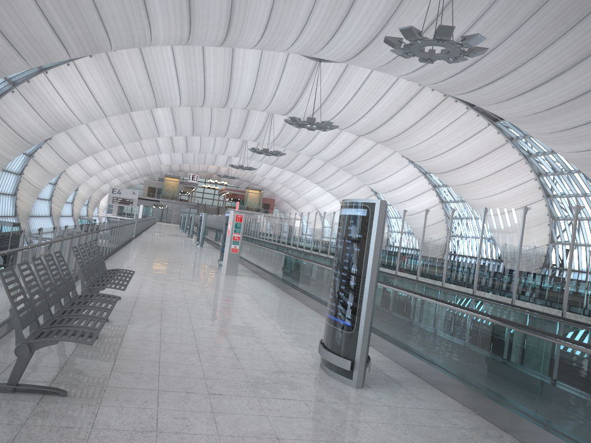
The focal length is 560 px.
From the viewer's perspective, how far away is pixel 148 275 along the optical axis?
1317cm

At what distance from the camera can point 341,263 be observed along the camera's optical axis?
19.6 feet

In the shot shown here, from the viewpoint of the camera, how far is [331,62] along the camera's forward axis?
135 feet

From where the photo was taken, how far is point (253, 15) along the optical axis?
2732 cm

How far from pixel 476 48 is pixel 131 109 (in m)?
32.1

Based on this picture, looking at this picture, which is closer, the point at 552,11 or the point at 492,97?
the point at 552,11

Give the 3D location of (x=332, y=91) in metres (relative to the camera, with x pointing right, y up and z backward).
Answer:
(2.90, 10.31, -44.41)

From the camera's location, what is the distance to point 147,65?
133ft

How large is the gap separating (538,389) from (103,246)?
13.1 meters

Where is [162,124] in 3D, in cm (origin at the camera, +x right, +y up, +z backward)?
(-1455, 1060, -6119)

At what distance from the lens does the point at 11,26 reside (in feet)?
79.6

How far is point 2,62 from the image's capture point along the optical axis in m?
26.4

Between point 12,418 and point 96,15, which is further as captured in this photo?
point 96,15

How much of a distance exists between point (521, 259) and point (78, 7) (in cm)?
2343

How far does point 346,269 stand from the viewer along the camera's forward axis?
584 centimetres

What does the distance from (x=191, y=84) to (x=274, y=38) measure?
14917 mm

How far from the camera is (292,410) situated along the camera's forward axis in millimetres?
4583

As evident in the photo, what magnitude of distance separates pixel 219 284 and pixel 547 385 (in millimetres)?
9472

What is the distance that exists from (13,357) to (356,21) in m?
26.1

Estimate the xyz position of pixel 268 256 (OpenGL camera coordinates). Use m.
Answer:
(-0.79, -1.06, -16.73)

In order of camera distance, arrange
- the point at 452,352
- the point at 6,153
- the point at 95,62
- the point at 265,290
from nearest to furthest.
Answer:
the point at 452,352, the point at 265,290, the point at 95,62, the point at 6,153

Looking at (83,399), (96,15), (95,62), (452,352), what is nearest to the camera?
(83,399)
